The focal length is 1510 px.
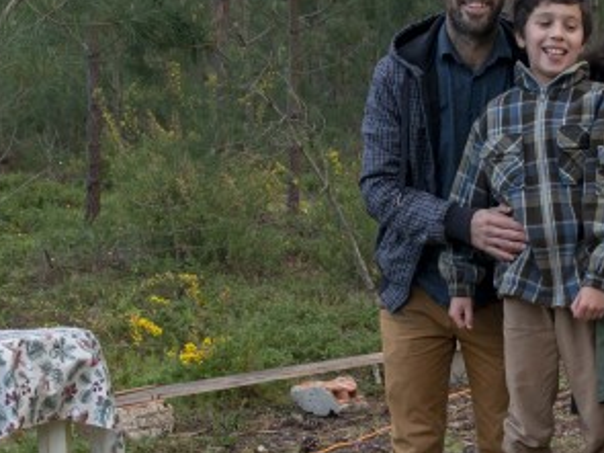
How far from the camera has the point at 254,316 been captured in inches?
360

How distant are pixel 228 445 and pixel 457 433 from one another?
1.02 m

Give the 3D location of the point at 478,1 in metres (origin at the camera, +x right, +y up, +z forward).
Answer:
(0.45, 0.57, 3.85)

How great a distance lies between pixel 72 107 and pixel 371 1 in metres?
4.27

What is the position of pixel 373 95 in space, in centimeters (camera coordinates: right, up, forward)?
(19, 35, 406)

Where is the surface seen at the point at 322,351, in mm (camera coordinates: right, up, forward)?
(113, -691, 8317)

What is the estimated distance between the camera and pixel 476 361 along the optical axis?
406 cm

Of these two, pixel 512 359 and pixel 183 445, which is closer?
pixel 512 359

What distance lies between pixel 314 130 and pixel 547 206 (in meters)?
5.97

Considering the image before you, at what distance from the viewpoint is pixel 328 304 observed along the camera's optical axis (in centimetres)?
970

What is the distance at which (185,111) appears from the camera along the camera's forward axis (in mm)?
11717

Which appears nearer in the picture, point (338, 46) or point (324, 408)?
point (324, 408)

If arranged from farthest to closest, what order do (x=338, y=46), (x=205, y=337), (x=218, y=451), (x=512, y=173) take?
(x=338, y=46), (x=205, y=337), (x=218, y=451), (x=512, y=173)

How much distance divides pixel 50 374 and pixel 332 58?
15494 mm

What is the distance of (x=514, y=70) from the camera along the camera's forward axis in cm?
388

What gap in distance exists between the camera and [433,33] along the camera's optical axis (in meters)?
4.08

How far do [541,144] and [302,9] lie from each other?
15.6 m

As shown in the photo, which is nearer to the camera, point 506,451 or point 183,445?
point 506,451

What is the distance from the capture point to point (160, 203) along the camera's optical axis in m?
10.9

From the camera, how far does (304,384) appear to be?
7.49m

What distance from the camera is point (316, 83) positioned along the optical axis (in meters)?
18.7

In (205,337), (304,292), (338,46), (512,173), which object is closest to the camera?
(512,173)

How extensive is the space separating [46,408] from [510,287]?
1362 millimetres
